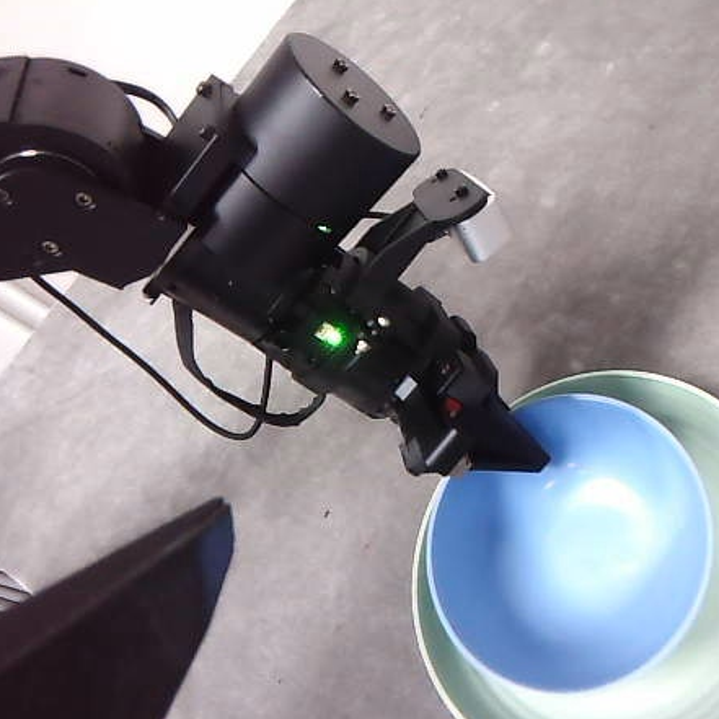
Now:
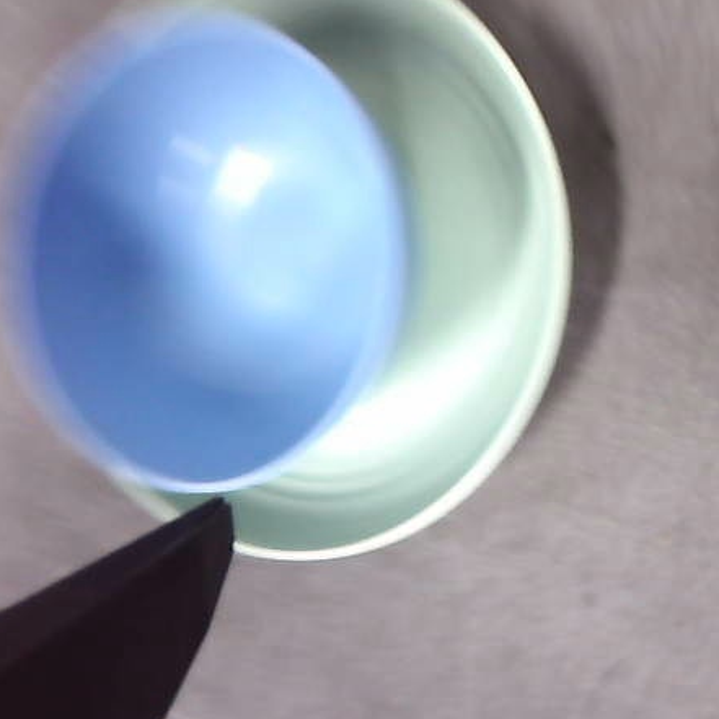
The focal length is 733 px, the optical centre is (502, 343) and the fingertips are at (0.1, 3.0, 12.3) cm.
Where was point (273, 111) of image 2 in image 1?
[623, 462]
